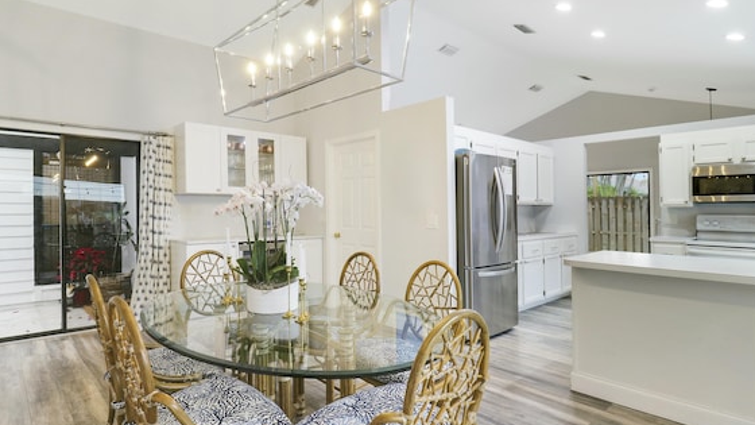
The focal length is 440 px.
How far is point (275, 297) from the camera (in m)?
2.31
